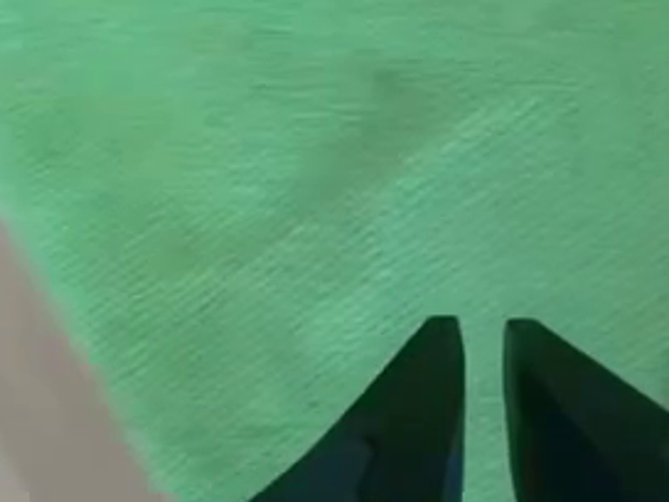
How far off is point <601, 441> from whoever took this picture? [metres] 0.070 metres
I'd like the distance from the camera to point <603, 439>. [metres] 0.070 metres
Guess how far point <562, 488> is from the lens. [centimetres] 8.1 centimetres
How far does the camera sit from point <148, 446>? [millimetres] 174 millimetres
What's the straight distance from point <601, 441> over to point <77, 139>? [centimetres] 13.6 centimetres
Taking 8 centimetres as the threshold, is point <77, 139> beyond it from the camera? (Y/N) Y
